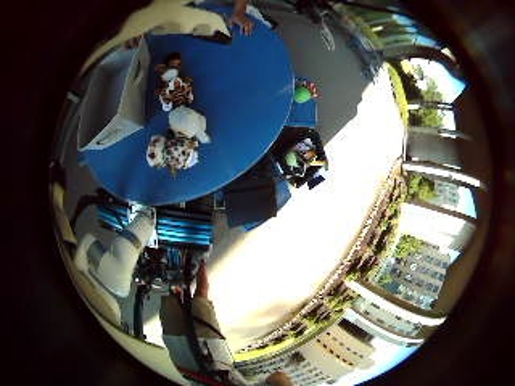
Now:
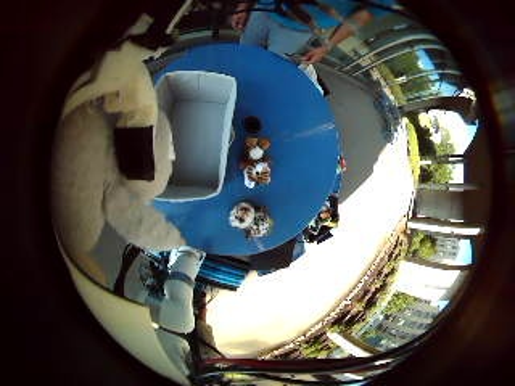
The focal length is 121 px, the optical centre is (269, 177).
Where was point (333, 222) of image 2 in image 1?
[320, 161]
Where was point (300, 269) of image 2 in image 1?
[299, 219]
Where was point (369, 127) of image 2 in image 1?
[345, 65]
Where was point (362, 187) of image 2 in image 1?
[349, 125]
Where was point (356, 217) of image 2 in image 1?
[348, 158]
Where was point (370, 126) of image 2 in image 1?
[347, 64]
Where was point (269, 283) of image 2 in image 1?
[271, 241]
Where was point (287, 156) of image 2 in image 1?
[215, 72]
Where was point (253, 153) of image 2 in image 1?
[166, 76]
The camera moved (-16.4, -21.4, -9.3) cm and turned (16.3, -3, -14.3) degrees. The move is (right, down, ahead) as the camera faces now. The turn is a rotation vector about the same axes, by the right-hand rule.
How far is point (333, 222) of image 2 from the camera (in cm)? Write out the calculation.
In image 1: (320, 161)
Lens distortion: too large to triangulate
Depth ≈ 127.3 cm
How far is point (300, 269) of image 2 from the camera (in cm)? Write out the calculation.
In image 1: (299, 219)
Lens distortion: too large to triangulate
Depth ≈ 147.2 cm
